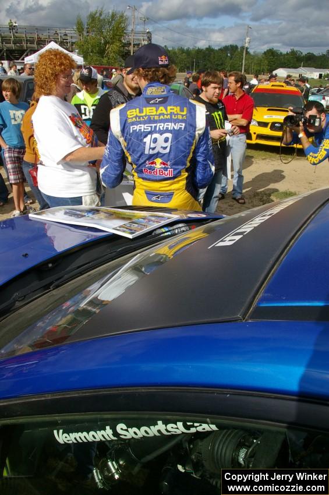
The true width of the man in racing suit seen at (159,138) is 0.5 m.
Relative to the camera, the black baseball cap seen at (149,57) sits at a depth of 2.9 m.
